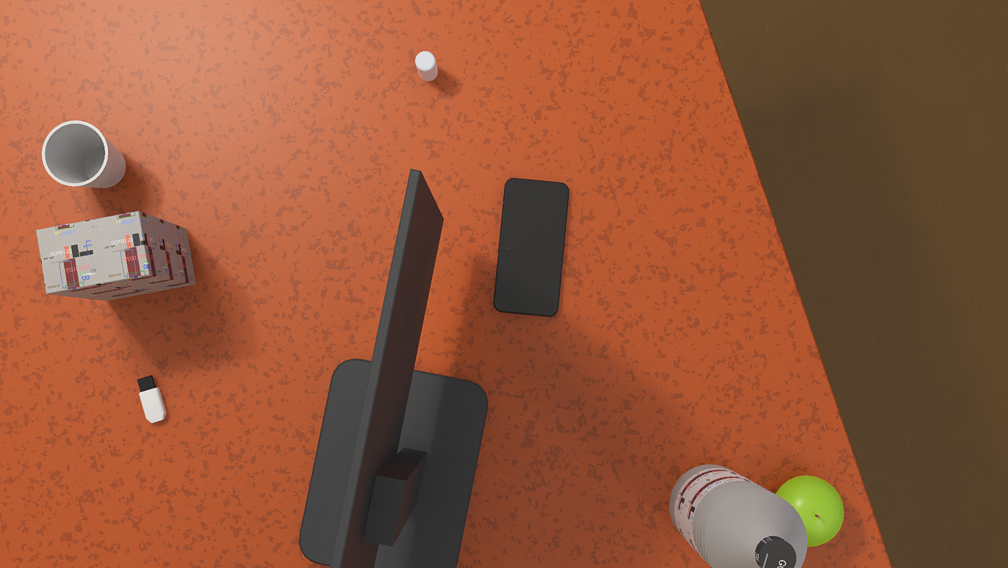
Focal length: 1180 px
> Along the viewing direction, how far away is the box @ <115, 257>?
1.10 m.
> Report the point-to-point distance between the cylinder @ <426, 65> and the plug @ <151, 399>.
0.46 m.
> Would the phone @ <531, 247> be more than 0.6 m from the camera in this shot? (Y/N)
Y.
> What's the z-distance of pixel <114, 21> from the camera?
1.29 m.
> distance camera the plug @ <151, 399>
1.25 m.
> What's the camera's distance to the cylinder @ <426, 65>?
1.23 m.
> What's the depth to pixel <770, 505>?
1.01 m.
